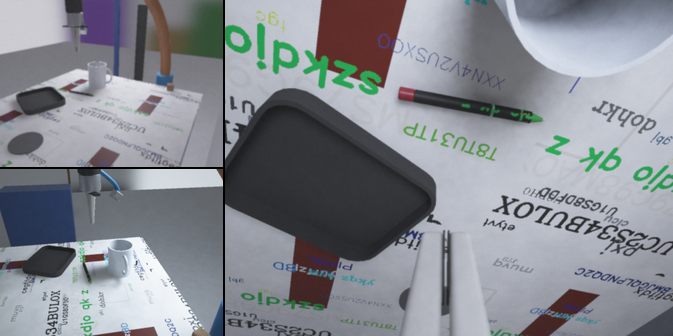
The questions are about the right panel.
[request] I want to know how far the tray at column 323, row 178 is from the pen at column 467, row 105. Answer in a sentence.
[reply] Between the tray at column 323, row 178 and the pen at column 467, row 105, the distance is 167 mm.
[request] Camera-to-tray at column 323, row 178 range? Answer in a sentence.
[reply] In camera coordinates, the tray at column 323, row 178 has a depth of 318 mm.
[request] How far apart, point to point, are the surface at column 586, row 317 and the surface at column 251, row 32? Answer in a sentence.
[reply] Taking depth into account, the surface at column 586, row 317 and the surface at column 251, row 32 are 591 mm apart.
[request] Say which is more distant from the camera: the surface at column 393, row 23 or the surface at column 231, row 114. Answer in a sentence.
[reply] Of the surface at column 393, row 23 and the surface at column 231, row 114, the more remote from the camera is the surface at column 231, row 114.
[request] From where this photo was taken, how far away is the pen at column 467, row 105? Answer in a sentence.
[reply] The pen at column 467, row 105 is at a depth of 260 mm.
[request] Please tell me the depth of the surface at column 409, row 60 as seen from the camera. Answer in a sentence.
[reply] The surface at column 409, row 60 has a depth from the camera of 246 mm.
[request] Which of the two, the surface at column 586, row 317 or the surface at column 518, row 155, is further from the camera? Answer in a sentence.
[reply] Of the surface at column 586, row 317 and the surface at column 518, row 155, the one with the larger depth is the surface at column 586, row 317.
[request] What's the z-distance of the surface at column 251, row 32 from the camera? Answer in a sentence.
[reply] The depth of the surface at column 251, row 32 is 232 mm.
